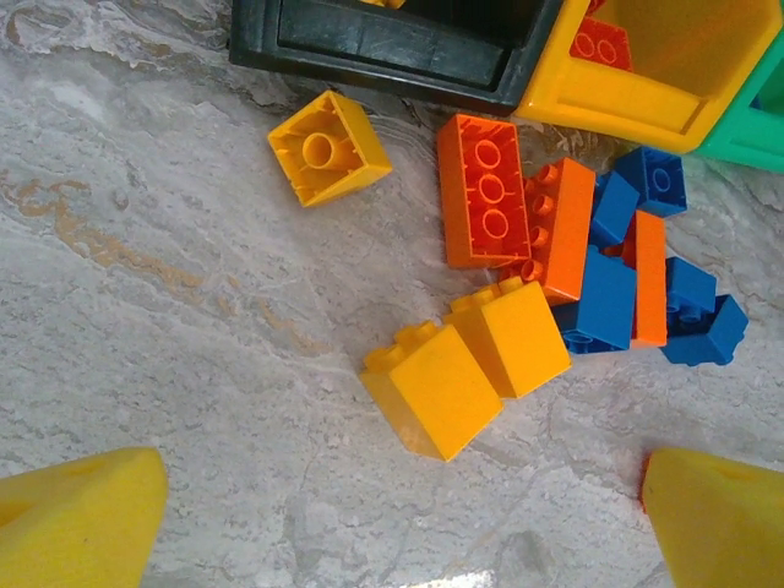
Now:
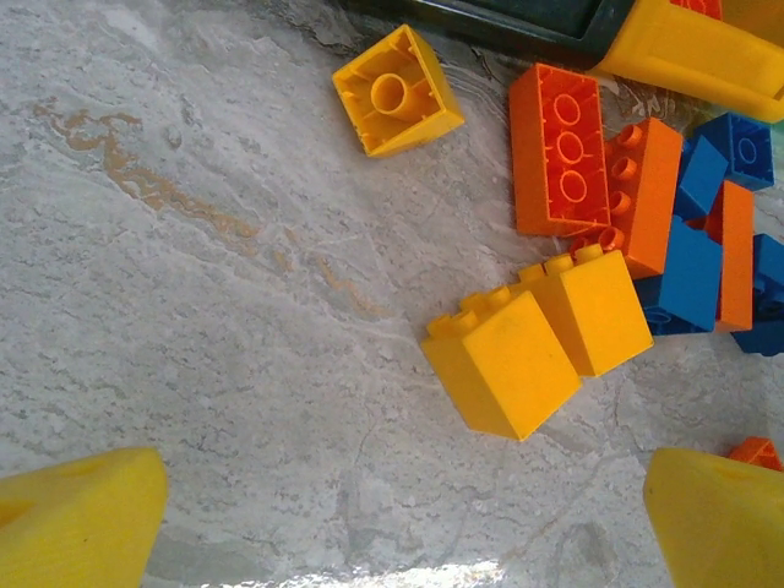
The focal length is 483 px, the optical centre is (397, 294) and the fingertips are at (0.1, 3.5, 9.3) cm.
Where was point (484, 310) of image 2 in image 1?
[411, 344]
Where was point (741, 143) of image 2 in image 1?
[655, 173]
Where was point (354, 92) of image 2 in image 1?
[288, 148]
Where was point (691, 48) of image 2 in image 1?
[597, 95]
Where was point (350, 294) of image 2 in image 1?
[292, 333]
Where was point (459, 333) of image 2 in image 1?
[388, 366]
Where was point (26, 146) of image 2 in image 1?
out of view
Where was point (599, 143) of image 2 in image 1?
[519, 183]
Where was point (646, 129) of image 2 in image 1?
[561, 168]
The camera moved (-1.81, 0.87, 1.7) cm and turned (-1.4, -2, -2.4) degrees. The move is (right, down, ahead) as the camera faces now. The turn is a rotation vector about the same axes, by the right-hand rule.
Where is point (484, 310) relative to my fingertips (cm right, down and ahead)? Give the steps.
Match in image 1: (411, 344)
Lens distortion: small
Without the rotation = (411, 344) rotated by (1.4, 2, 2.4) degrees = (426, 333)
Shift in x = 426 - 484 = -58 px
Pixels from centre = 426 - 397 = 29 px
Depth = (focal length × move right - pixels from centre × move ahead) / shift = (483 × (-1.81) - 29 × 1.7) / (-58) = (-874.23 - 49.3) / (-58) = -923.53 / (-58) = 15.9 cm
Right of the camera = (x - centre x) × depth / focal length = (484 - 397) × 15.9 / 483 = 2.9 cm
Down from the camera = (y - centre y) × depth / focal length = (310 - 294) × 15.9 / 483 = 0.5 cm
Offset = (right, down, depth) - fingertips = (2.9, 0.5, 15.9) - (0.1, 3.5, 9.3) = (2.8, -3.0, 6.6) cm
Would closing now pinch that exact spot? no
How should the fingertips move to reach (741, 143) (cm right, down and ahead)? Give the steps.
Match in image 1: (655, 173)
Lens distortion: small
Without the rotation = (655, 173) rotated by (1.4, 2, 2.4) degrees = (684, 169)
Shift in x = 684 - 741 = -57 px
Pixels from centre = 684 - 397 = 287 px
Depth = (focal length × move right - pixels from centre × move ahead) / shift = (483 × (-1.81) - 287 × 1.7) / (-57) = (-874.23 - 487.9) / (-57) = -1362.13 / (-57) = 23.9 cm
Right of the camera ≈ 17.3 cm
Down from the camera ≈ -7.6 cm
Offset = (right, down, depth) - fingertips = (17.3, -7.6, 23.9) - (0.1, 3.5, 9.3) = (17.2, -11.1, 14.6) cm
Would closing now pinch that exact spot? no
